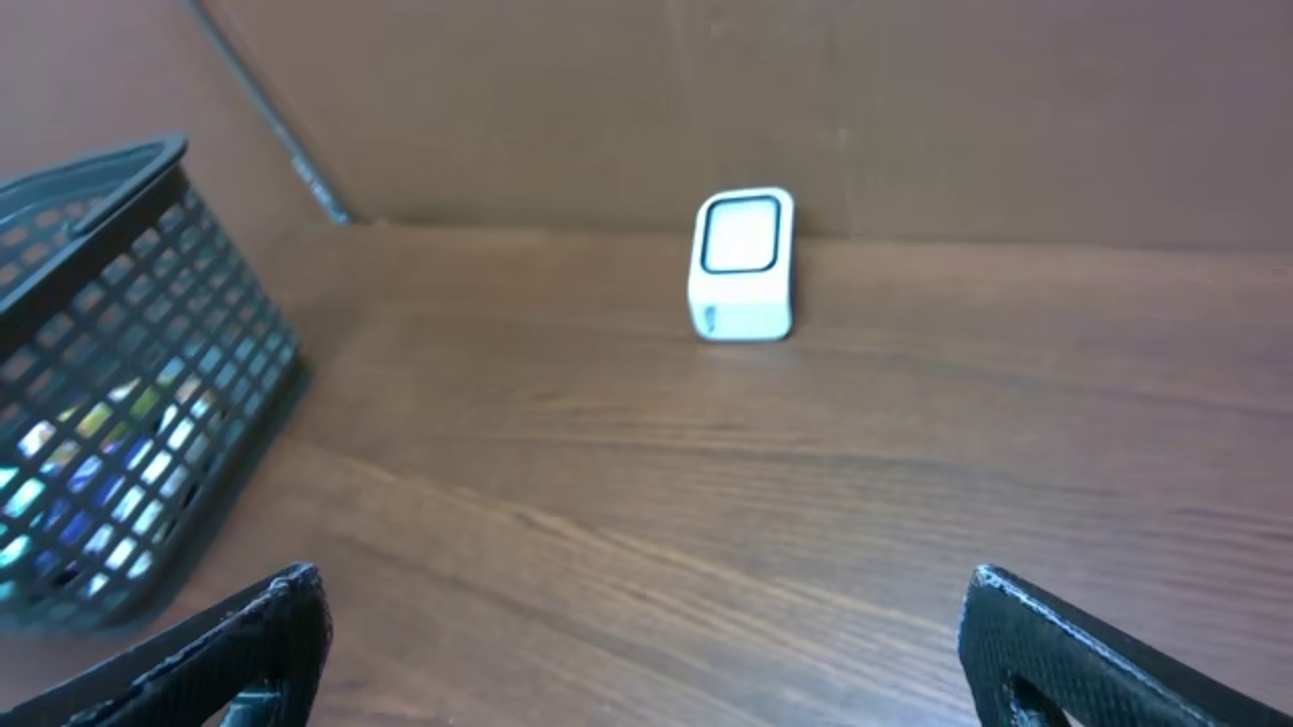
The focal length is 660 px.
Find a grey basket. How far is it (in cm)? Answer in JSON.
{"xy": [146, 334], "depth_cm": 57.7}
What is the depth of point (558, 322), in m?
0.717
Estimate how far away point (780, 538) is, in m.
0.468
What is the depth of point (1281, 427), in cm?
42.2
